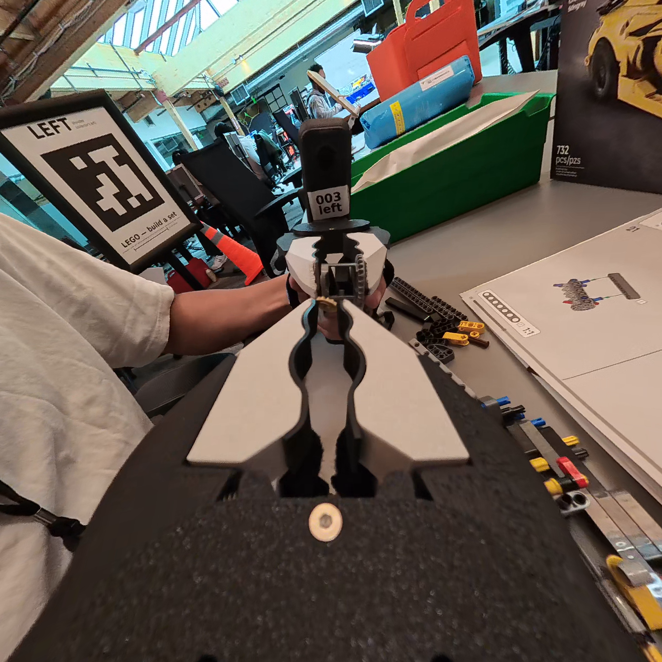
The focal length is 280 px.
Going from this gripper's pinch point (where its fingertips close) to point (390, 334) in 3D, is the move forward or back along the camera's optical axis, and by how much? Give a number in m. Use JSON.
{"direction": "back", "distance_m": 0.047}

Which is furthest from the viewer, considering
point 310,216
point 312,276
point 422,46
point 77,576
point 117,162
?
point 422,46

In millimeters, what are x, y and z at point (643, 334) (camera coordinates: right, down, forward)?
(217, 3, 193)

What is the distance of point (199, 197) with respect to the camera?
9.081ft

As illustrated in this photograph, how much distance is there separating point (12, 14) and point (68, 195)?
5.50 meters

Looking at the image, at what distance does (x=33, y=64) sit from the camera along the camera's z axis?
3614 mm

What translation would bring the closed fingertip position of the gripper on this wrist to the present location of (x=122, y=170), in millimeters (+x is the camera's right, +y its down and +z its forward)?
(-449, -330, 447)

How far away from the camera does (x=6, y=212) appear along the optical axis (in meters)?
4.08

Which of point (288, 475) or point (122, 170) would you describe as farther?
point (122, 170)

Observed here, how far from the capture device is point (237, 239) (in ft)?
12.02

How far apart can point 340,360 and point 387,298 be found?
0.11 m

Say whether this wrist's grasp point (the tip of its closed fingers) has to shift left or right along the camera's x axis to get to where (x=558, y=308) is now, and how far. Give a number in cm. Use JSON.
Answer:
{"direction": "right", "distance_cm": 19.6}

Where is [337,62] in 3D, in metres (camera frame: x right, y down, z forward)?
(0.100, -4.216, 4.363)

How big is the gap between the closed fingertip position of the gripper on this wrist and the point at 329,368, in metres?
0.17

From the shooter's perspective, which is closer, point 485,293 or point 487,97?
point 485,293

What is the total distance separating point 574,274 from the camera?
0.26 meters

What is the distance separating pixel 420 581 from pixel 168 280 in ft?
9.92

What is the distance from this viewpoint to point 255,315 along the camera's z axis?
404mm

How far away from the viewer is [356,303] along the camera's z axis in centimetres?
15.2

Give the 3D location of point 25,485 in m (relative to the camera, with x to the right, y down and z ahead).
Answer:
(-0.249, 0.126, 0.227)

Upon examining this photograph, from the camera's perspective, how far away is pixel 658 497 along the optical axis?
13.6 centimetres

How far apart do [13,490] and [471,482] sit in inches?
12.91

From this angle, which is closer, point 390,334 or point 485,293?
point 390,334

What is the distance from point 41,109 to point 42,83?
5.51m

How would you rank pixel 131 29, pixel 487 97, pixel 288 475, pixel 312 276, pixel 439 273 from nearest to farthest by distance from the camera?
pixel 312 276 → pixel 288 475 → pixel 439 273 → pixel 487 97 → pixel 131 29

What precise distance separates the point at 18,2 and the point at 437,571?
6.15 metres

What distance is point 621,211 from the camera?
0.954 ft
